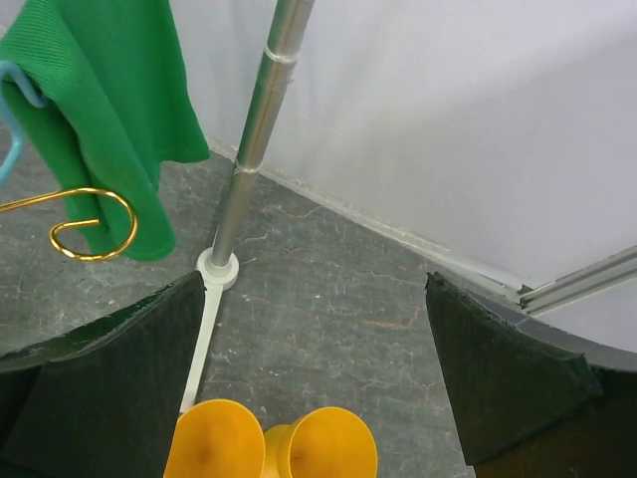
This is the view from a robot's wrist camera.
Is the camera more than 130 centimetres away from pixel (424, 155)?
no
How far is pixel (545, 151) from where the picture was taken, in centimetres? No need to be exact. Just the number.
48
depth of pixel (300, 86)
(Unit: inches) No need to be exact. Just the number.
20
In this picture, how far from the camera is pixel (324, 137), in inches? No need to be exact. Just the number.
22
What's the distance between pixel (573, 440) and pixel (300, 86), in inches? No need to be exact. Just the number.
20
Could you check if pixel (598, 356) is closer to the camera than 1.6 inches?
no
